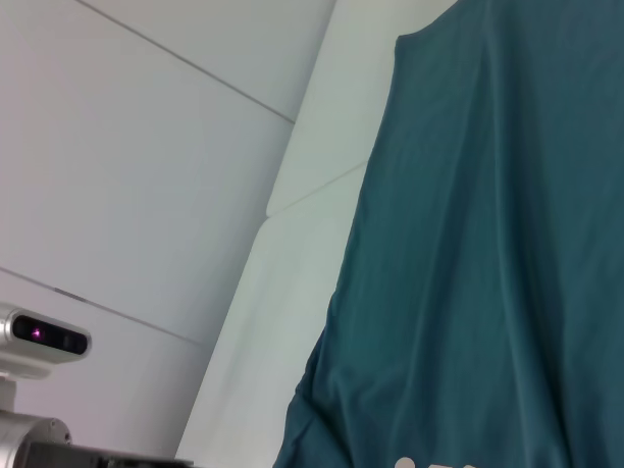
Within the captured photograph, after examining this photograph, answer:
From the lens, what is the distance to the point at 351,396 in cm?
47.6

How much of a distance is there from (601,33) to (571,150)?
90 mm

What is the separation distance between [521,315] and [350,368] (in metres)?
0.19

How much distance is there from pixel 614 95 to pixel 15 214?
0.78 metres

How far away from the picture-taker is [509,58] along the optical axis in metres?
0.49

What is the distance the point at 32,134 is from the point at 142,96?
0.552 ft

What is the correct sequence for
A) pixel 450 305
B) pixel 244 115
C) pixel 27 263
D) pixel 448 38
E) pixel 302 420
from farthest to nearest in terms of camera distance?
pixel 244 115
pixel 27 263
pixel 448 38
pixel 302 420
pixel 450 305

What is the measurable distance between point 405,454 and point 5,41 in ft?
2.62

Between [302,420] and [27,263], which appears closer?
[302,420]

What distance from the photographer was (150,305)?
0.95 metres

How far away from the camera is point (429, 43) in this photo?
2.127 ft

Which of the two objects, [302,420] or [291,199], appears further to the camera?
[291,199]

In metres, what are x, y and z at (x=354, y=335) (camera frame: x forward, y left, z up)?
(0.523, -0.036, -0.087)

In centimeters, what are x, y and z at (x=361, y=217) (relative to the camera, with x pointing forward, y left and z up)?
(60.8, -4.9, 1.6)

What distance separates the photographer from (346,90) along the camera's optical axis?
34.36 inches

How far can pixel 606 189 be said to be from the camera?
1.135ft

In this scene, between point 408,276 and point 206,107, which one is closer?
point 408,276

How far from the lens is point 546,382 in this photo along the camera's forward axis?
312 mm

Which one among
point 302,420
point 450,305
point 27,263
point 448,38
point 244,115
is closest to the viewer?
point 450,305

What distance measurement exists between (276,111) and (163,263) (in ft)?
1.06

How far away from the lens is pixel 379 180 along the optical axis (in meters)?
0.61

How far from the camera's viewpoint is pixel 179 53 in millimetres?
990

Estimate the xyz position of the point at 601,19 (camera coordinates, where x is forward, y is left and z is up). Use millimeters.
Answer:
(416, -194, 144)
